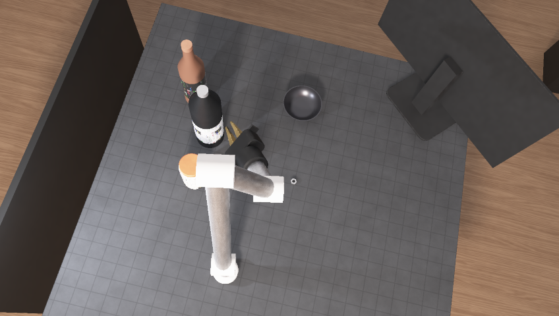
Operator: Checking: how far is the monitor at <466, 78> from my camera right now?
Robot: Approximately 4.3 ft
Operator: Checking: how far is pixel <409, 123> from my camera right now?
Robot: Approximately 5.1 ft
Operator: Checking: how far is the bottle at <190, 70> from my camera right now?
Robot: Approximately 4.4 ft
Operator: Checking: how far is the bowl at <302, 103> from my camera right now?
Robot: Approximately 5.1 ft
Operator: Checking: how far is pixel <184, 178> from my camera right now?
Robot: Approximately 4.4 ft
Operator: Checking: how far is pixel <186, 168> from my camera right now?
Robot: Approximately 4.3 ft
